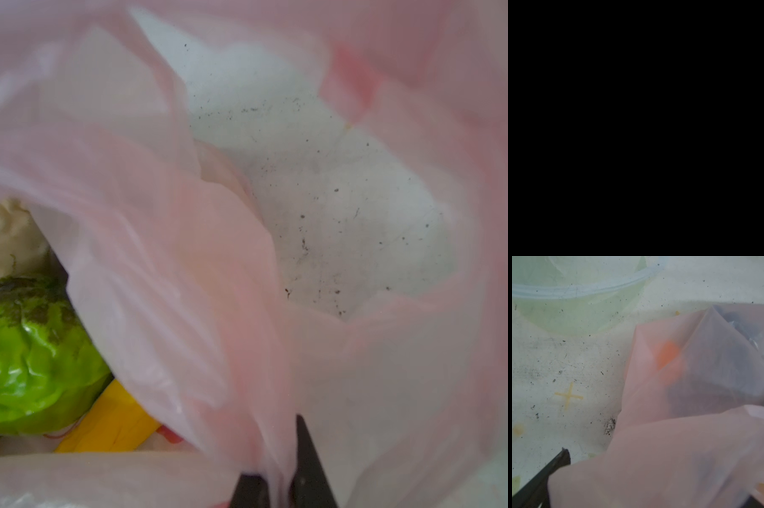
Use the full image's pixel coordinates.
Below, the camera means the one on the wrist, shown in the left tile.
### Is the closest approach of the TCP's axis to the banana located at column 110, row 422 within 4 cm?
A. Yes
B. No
B. No

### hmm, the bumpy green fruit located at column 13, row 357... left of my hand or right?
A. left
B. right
A. left

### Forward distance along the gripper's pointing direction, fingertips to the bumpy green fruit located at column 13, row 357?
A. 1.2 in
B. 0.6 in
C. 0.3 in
A. 1.2 in

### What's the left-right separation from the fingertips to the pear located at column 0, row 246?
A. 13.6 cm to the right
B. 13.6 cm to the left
B. 13.6 cm to the left

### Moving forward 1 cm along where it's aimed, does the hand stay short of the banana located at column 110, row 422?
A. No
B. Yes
B. Yes

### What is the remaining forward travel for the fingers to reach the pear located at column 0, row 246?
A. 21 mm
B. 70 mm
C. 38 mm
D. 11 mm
B. 70 mm

